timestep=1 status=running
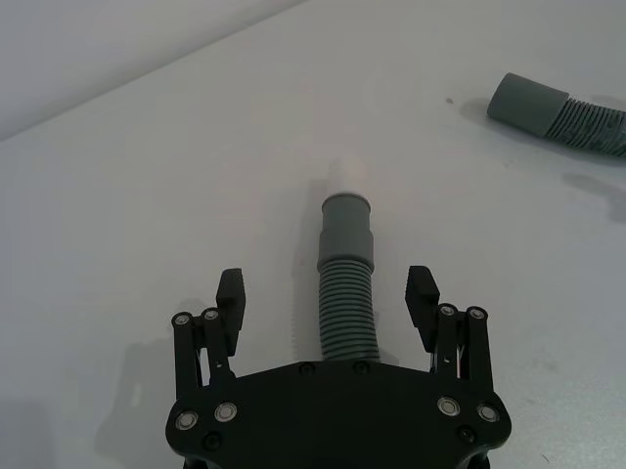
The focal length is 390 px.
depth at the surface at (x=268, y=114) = 26.6cm
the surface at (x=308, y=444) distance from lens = 8.4cm
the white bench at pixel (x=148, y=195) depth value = 23.5cm
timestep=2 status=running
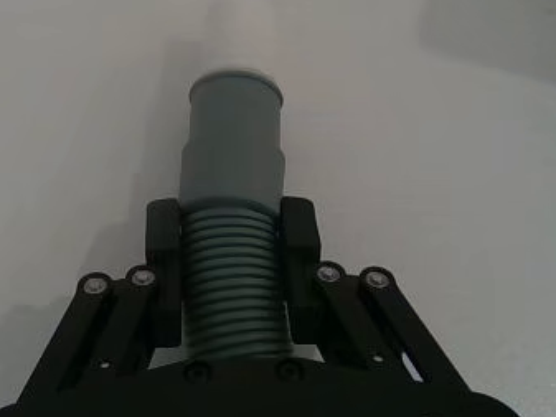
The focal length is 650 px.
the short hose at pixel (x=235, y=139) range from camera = 15.2cm
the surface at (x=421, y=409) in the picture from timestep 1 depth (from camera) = 9.3cm
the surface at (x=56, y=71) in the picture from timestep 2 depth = 16.2cm
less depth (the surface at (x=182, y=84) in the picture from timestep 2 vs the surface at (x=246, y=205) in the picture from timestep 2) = the surface at (x=246, y=205) in the picture from timestep 2
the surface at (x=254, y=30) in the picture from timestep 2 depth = 16.1cm
